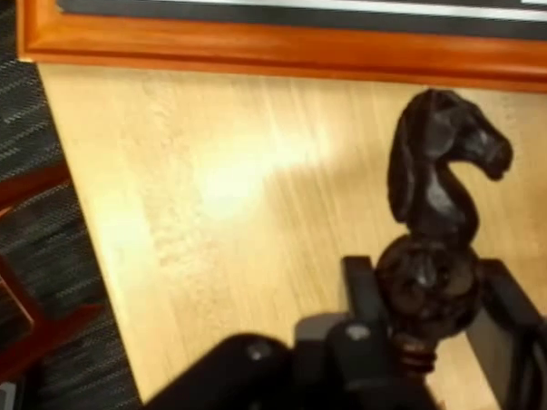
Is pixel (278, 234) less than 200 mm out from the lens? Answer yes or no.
No
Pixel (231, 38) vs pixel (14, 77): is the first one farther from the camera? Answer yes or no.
No
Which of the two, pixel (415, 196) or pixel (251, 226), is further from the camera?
pixel (251, 226)
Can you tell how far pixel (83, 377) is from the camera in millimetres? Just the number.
1387
